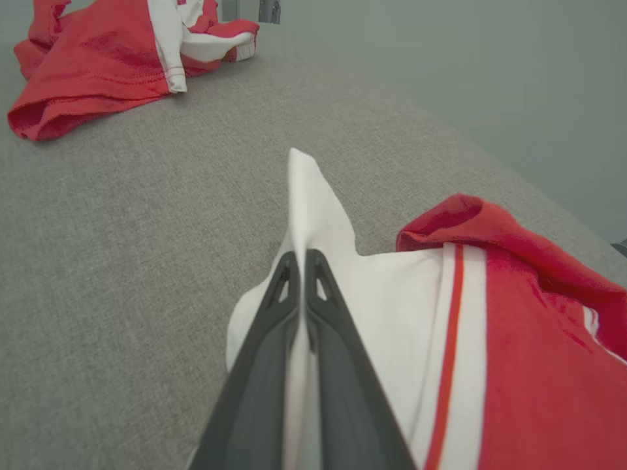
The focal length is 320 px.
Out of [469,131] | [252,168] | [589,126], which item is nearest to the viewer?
[252,168]

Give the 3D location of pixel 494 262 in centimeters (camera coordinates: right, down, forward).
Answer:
(7.5, 1.1, 13.9)

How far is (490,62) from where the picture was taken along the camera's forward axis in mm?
540

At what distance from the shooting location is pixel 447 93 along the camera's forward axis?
24.28 inches

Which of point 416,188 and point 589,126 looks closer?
point 416,188

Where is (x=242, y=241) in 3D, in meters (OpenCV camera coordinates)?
(-0.038, 0.004, 0.173)

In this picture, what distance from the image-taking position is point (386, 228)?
0.653 feet

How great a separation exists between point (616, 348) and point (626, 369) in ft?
0.083

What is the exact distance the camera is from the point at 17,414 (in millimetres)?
112

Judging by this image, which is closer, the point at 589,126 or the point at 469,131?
the point at 589,126

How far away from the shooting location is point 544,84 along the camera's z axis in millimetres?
493

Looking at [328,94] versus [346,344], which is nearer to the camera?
[346,344]

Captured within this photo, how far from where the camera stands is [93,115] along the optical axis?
0.212 metres

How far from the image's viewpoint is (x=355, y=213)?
202mm

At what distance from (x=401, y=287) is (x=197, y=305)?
0.300 feet

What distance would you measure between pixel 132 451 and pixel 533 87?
640mm

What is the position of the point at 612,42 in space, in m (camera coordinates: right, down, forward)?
(0.383, -0.246, 0.415)

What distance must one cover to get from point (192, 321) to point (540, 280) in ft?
0.513

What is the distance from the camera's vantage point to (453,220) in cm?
13.8

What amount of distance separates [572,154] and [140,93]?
1.910 feet

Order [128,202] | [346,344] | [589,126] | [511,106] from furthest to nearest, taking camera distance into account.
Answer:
[511,106], [589,126], [128,202], [346,344]

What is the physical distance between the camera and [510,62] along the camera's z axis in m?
0.518

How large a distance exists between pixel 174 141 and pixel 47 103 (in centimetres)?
8.6
